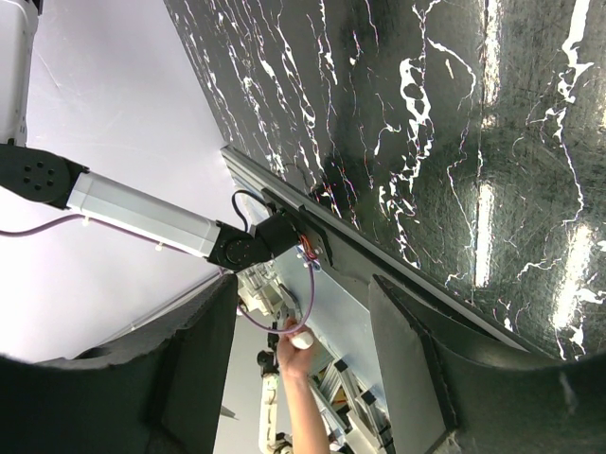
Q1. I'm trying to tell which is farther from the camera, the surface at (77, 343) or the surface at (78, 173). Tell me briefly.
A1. The surface at (77, 343) sits farther back.

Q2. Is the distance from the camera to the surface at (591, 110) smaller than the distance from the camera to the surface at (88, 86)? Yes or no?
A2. Yes

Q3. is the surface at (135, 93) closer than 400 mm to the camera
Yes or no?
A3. No

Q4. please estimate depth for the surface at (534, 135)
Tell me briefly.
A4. It's about 190 mm away.

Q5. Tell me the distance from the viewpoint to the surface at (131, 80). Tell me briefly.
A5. 662 mm.

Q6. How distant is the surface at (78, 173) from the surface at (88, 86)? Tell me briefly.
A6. Around 267 mm, point to point.

